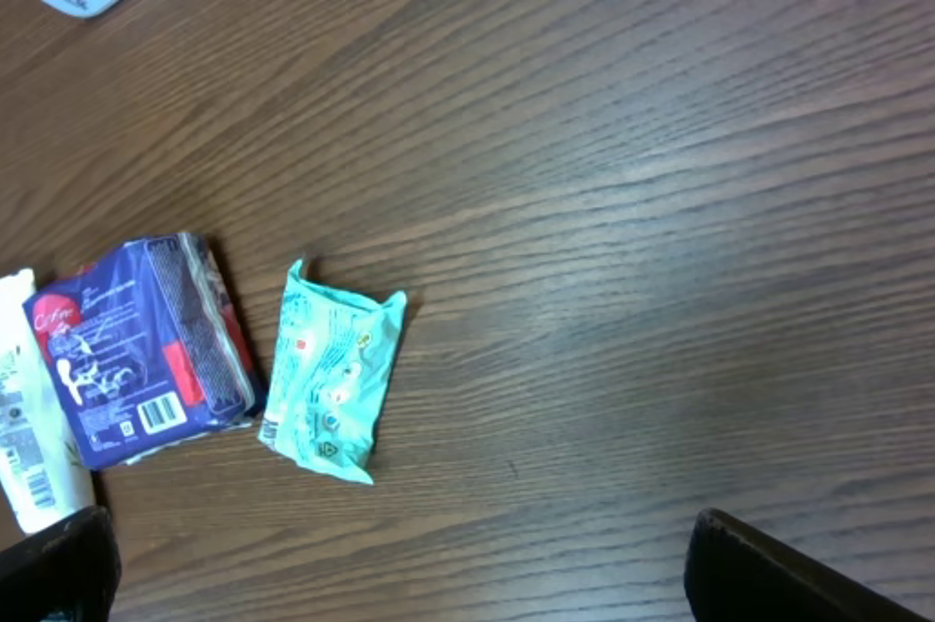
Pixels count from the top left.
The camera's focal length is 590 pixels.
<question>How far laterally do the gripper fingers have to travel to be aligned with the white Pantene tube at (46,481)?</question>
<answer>Best guess: 25.3 centimeters to the left.</answer>
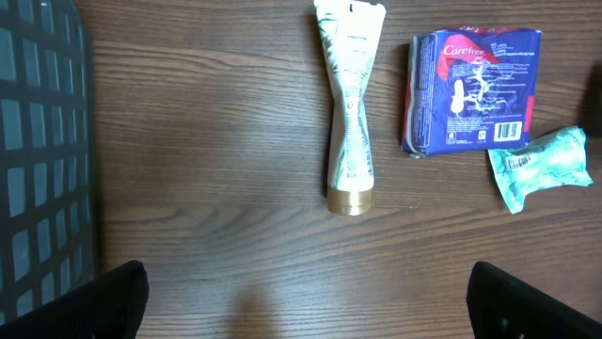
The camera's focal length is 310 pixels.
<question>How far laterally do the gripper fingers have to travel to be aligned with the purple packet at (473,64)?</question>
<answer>Best guess: 16.4 centimeters to the right.</answer>
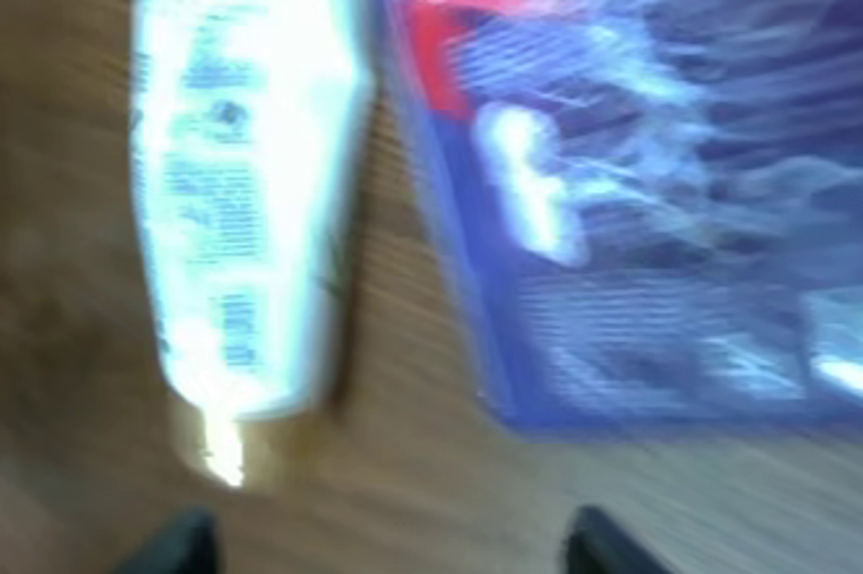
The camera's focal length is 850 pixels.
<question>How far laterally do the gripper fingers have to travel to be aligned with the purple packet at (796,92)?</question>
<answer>Best guess: 6.2 centimeters to the right.</answer>
